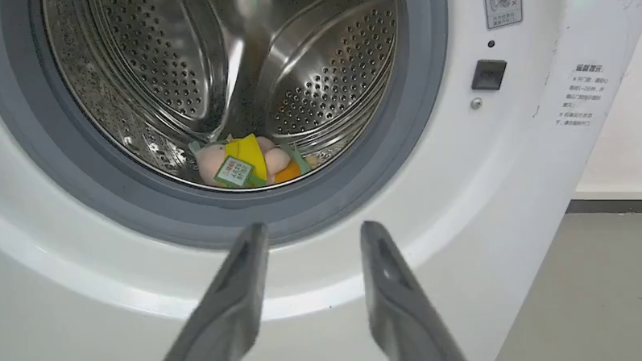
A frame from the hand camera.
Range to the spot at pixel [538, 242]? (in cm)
36.4 cm
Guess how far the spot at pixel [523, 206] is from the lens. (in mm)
342 mm
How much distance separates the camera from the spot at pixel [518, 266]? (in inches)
14.9 in
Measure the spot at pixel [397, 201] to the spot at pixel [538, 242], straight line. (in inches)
5.5 in
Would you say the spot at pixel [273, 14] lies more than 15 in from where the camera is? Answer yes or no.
yes
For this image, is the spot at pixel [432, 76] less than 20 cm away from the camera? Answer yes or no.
no
